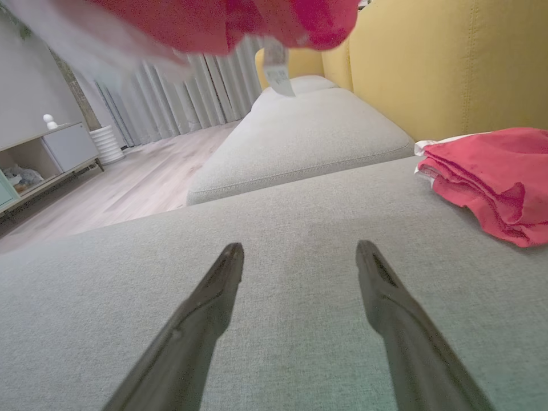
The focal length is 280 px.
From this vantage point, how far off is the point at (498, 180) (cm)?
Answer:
22.3cm
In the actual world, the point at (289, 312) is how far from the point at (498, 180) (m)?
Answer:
0.206m
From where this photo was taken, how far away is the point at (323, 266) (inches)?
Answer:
9.1in
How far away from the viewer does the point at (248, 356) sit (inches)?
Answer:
7.1in
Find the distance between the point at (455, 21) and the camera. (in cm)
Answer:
47.7cm
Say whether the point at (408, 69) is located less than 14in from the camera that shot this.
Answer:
no
